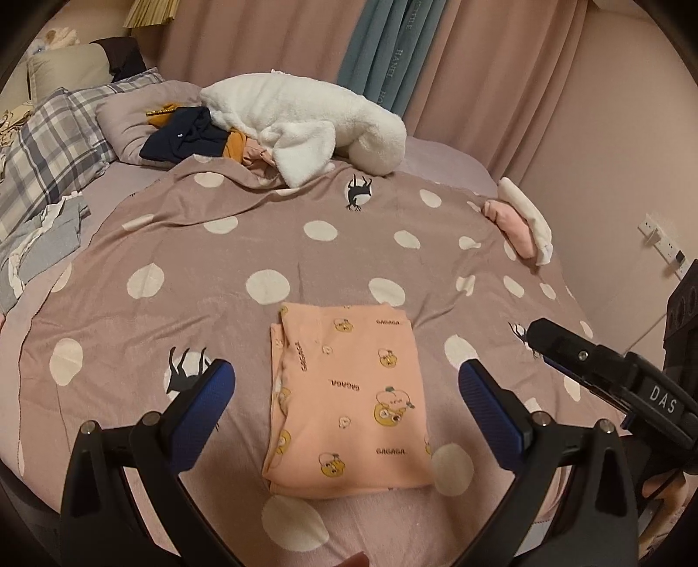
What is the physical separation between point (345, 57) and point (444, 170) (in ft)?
2.353

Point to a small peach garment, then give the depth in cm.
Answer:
(349,401), 27.2 cm

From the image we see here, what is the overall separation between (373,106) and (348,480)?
2.232 ft

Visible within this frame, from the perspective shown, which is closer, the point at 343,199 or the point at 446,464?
the point at 446,464

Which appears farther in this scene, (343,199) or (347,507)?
(343,199)

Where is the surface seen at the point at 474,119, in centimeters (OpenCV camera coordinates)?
(65.2, -87.4, 109.7)

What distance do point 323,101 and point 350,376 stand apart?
559 mm

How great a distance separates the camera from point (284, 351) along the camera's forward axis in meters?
0.296

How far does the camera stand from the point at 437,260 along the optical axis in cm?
54.2

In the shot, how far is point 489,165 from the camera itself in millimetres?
1295

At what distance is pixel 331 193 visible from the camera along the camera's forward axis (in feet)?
1.924

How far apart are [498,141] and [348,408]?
156.7cm

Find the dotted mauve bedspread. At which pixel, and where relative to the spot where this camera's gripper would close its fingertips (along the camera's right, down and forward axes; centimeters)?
[262, 244], offset (-14.5, -10.3, 29.6)

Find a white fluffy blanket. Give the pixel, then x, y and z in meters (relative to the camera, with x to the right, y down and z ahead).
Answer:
(306, 118), at (-0.097, -0.371, 0.506)

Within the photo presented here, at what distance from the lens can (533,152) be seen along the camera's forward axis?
1.203 meters

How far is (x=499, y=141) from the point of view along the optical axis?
1188mm

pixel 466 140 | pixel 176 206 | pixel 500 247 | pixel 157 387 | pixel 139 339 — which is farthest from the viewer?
pixel 466 140

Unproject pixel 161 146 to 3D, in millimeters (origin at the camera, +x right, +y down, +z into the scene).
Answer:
(-462, -341, 469)

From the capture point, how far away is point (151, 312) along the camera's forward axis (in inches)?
10.63

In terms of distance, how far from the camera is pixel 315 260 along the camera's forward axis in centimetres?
43.1
